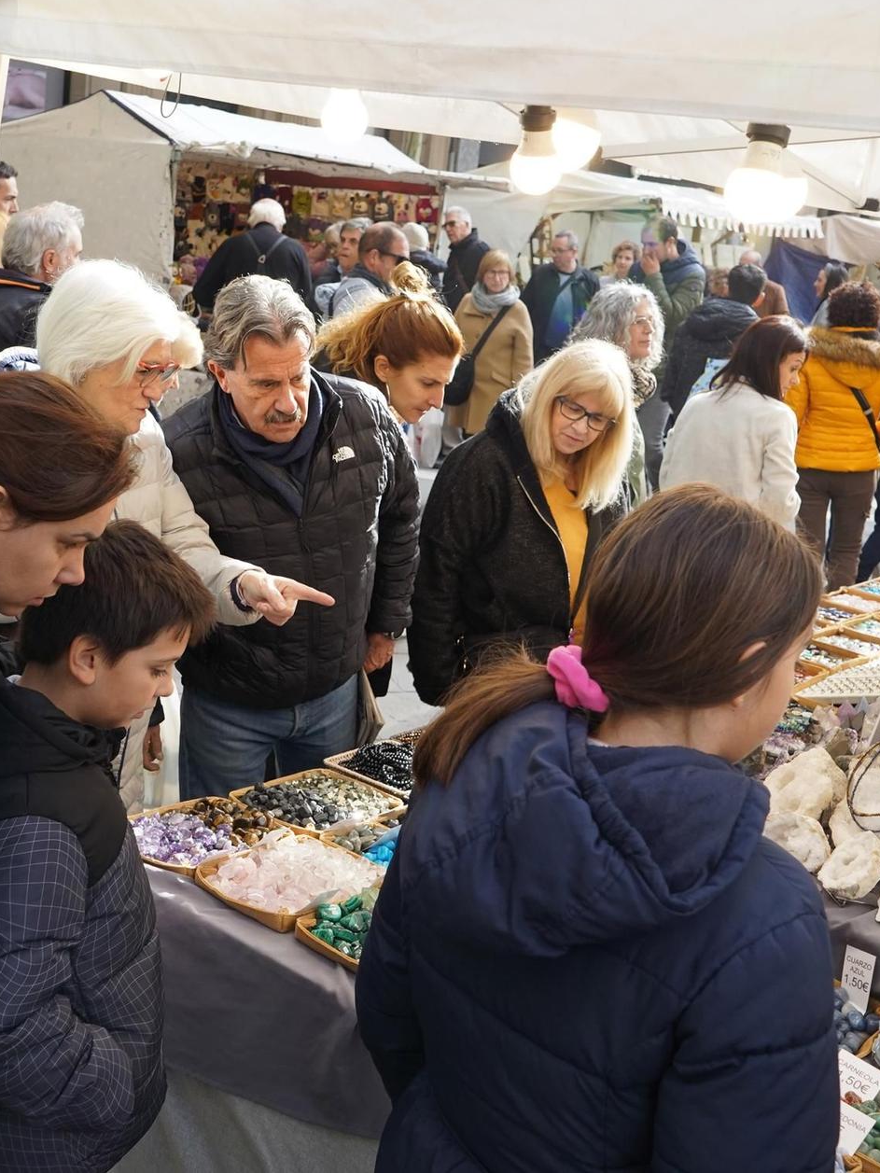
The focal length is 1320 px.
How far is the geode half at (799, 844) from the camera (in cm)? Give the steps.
Edges: (771, 812), (828, 858)
Physical size ≈ 13.1 cm
Size in the image = sqrt((828 - 771)^2 + (858 - 812)^2) = 73 px
Distance = focal length * physical size / size in the image = 1320 * 13.1 / 73 = 236.9 cm
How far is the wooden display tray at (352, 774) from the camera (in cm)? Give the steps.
Edges: (326, 758), (410, 790)
Physical size ≈ 19.8 cm
Size in the image = sqrt((410 - 326)^2 + (790 - 758)^2) = 90 px
Distance = focal length * physical size / size in the image = 1320 * 19.8 / 90 = 290.4 cm
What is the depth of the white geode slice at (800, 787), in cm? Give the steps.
Edges: (770, 810), (841, 769)
Physical size ≈ 15.5 cm
Size in the image = sqrt((841 - 770)^2 + (810 - 769)^2) = 82 px
Distance = focal length * physical size / size in the image = 1320 * 15.5 / 82 = 249.5 cm
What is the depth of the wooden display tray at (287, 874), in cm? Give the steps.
Edges: (193, 878), (382, 874)
Physical size ≈ 32.2 cm
Size in the image = sqrt((382 - 193)^2 + (878 - 874)^2) = 189 px
Distance = focal length * physical size / size in the image = 1320 * 32.2 / 189 = 224.9 cm
